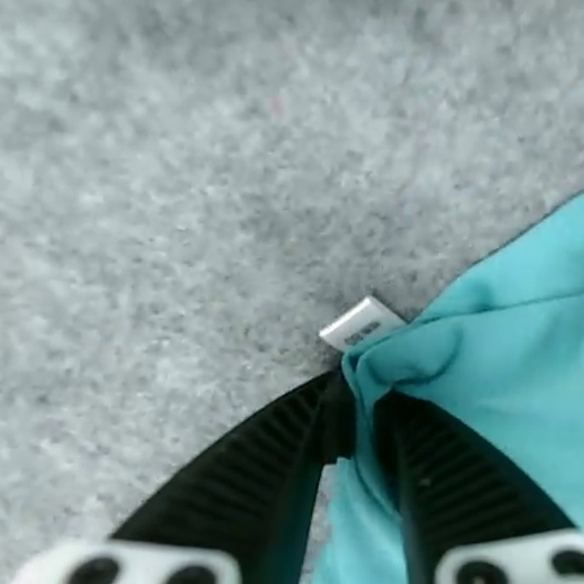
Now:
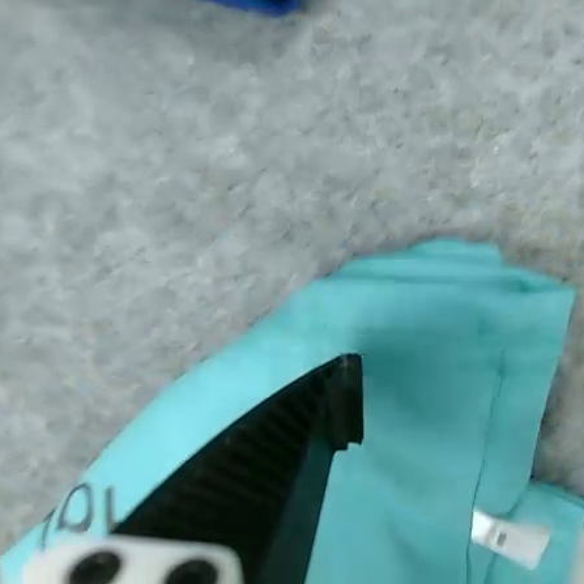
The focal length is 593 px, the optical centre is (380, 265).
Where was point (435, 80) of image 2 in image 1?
out of view
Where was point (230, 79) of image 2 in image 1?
out of view
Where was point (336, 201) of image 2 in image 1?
out of view
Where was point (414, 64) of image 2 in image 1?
out of view
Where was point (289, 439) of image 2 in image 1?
on the gripper
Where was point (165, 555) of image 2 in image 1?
on the gripper
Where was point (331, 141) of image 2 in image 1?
out of view
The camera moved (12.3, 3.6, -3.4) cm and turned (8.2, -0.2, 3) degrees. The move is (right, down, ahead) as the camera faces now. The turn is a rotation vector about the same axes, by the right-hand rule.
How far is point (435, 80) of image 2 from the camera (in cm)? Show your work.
Match in image 1: out of view, so can't triangulate
Depth by eye ~ 13.2 cm
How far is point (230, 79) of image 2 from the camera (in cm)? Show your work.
Match in image 1: out of view, so can't triangulate
Depth by eye ~ 13.2 cm
